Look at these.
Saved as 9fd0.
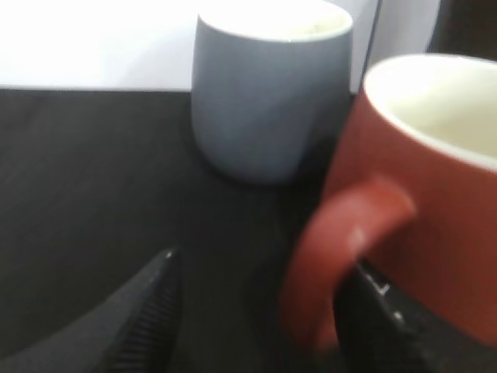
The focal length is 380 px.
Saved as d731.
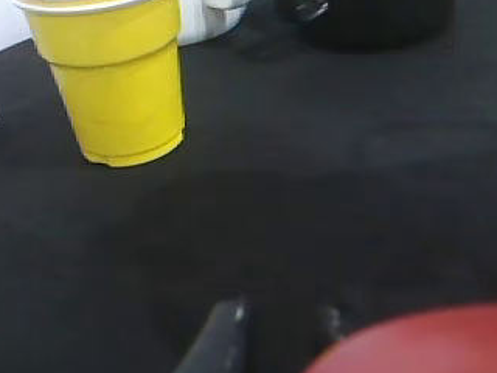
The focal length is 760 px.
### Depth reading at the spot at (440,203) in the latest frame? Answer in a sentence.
The spot at (440,203) in the latest frame is at a depth of 28.0cm.

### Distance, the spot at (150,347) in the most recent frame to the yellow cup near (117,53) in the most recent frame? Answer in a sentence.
The distance of the spot at (150,347) in the most recent frame from the yellow cup near (117,53) in the most recent frame is about 12.3cm.

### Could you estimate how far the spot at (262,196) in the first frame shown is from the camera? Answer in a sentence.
The depth of the spot at (262,196) in the first frame shown is 20.1cm.

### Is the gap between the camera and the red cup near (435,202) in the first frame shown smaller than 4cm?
No.

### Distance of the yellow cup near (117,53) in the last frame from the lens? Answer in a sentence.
The depth of the yellow cup near (117,53) in the last frame is 30.2cm.

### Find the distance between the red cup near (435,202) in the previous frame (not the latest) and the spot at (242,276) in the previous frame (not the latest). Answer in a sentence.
From the red cup near (435,202) in the previous frame (not the latest) to the spot at (242,276) in the previous frame (not the latest) it is 8.8cm.

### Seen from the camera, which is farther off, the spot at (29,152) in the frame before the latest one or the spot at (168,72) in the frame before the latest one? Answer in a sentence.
Of the spot at (29,152) in the frame before the latest one and the spot at (168,72) in the frame before the latest one, the more distant from the viewpoint is the spot at (168,72) in the frame before the latest one.

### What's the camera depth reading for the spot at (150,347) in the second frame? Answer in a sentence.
The scene depth at the spot at (150,347) in the second frame is 23.7cm.

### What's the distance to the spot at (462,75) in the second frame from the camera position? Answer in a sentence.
The distance between the lens and the spot at (462,75) in the second frame is 36.5cm.

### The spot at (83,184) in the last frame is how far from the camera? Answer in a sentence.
The depth of the spot at (83,184) in the last frame is 32.3cm.

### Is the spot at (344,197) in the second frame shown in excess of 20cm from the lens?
Yes.

